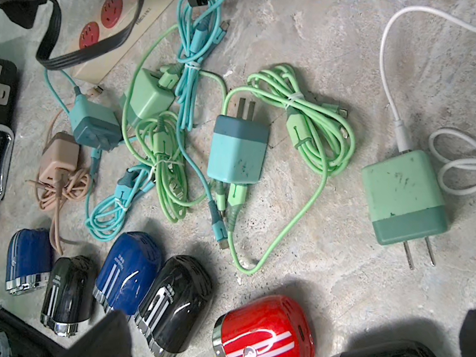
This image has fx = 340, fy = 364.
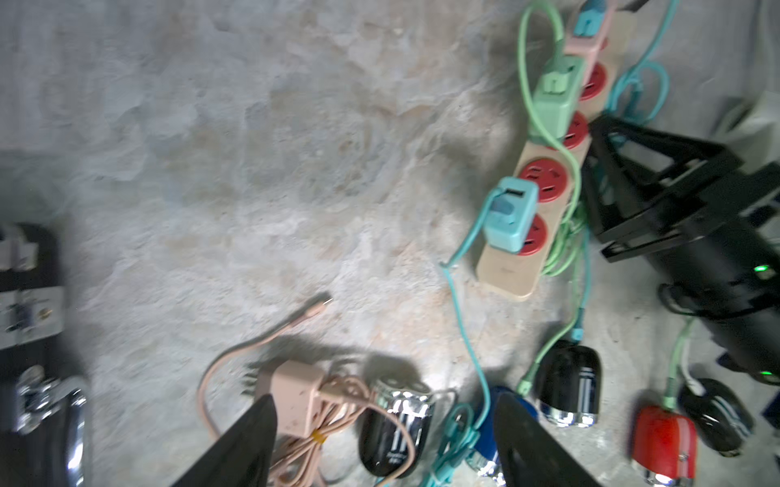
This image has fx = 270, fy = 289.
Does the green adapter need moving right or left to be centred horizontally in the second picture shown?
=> Left
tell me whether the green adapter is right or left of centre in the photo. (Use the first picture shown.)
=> Right
